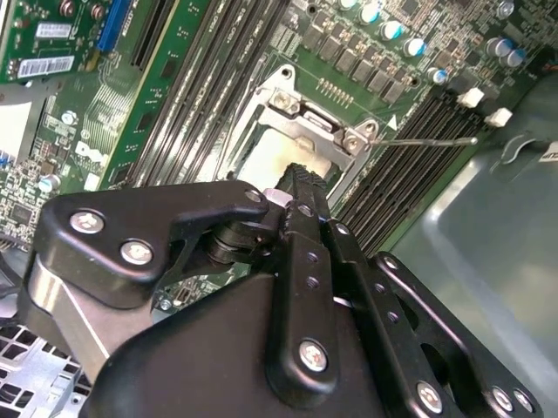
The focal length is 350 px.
- Check whether the spot at pixel (184, 138) lies at a greater depth than the spot at pixel (432, 360).
- Yes
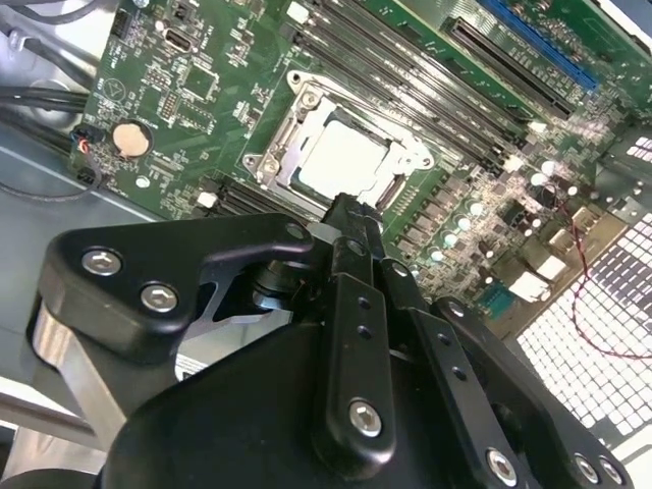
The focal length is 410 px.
- Check whether the spot at pixel (36, 278) lies at a greater depth than the spot at pixel (322, 41).
- No
